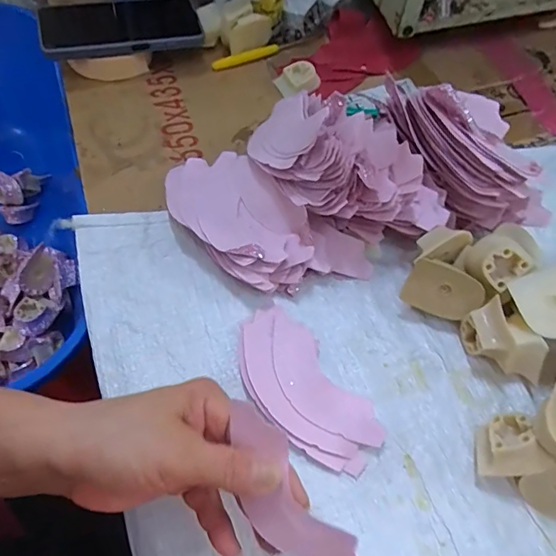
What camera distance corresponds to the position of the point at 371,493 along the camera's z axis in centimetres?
31.2

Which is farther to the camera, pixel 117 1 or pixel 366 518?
pixel 117 1

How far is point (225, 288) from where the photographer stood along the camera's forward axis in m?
0.383

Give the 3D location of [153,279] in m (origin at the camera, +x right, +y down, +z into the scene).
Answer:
(-0.105, 0.002, 0.385)

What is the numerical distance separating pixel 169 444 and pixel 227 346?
145 mm

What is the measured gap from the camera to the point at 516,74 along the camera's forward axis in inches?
20.64

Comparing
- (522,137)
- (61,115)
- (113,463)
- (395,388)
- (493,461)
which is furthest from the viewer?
(61,115)

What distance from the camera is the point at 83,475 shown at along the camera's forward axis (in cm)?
21.8

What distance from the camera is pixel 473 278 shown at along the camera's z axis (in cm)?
35.9

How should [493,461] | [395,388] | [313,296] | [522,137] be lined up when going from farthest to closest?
[522,137]
[313,296]
[395,388]
[493,461]

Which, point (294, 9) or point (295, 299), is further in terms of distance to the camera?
point (294, 9)

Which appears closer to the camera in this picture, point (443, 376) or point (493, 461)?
point (493, 461)

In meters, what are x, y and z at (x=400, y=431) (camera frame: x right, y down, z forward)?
(0.089, 0.112, 0.333)

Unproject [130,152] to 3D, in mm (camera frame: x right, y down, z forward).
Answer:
(-142, -120, 443)

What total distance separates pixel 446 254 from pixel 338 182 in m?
0.103

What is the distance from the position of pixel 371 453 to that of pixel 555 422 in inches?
4.57

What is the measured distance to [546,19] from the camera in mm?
564

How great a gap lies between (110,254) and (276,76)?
0.921 feet

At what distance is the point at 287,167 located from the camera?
0.362 meters

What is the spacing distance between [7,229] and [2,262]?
0.075 m

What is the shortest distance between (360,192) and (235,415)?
0.661ft

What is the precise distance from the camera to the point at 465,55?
0.525 meters

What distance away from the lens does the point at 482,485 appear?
1.037ft
